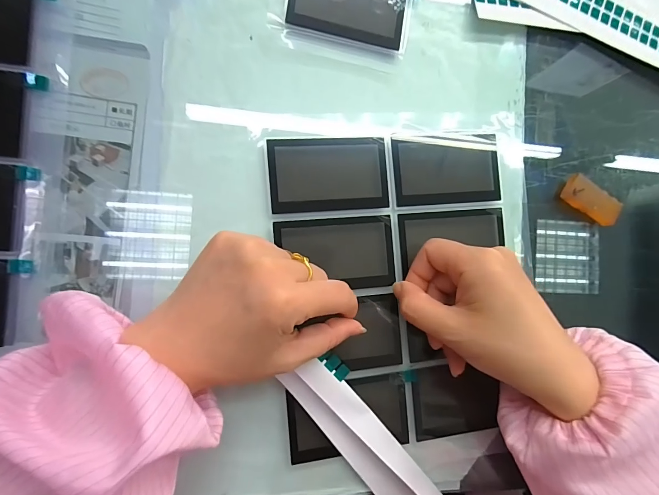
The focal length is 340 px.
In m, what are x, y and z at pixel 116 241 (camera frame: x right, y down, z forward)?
(-0.140, -0.004, 0.231)

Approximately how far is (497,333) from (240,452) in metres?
0.185

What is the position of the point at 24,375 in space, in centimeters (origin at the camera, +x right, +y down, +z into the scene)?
(-16.1, 6.8, 18.7)

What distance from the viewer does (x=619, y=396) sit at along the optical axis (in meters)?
0.173

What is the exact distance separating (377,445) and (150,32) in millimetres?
324

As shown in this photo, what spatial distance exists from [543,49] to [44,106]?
369 mm

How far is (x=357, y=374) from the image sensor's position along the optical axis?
241mm

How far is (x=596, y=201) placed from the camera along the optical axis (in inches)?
10.46

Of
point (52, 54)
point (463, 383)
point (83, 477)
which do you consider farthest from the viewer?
point (463, 383)

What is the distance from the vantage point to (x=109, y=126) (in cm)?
23.2

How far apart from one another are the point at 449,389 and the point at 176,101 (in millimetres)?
314

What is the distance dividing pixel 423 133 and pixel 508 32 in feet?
0.383

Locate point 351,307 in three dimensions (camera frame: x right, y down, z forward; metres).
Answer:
(0.014, 0.036, 0.208)

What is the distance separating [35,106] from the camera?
0.223 meters

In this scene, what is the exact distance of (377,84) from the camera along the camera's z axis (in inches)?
10.24

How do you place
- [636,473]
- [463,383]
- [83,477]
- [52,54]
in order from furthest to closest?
[463,383], [52,54], [636,473], [83,477]

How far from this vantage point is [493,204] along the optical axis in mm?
264

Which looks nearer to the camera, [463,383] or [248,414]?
[248,414]

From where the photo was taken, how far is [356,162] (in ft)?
0.829

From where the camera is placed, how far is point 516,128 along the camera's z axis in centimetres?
27.2

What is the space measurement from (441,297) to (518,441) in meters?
0.094
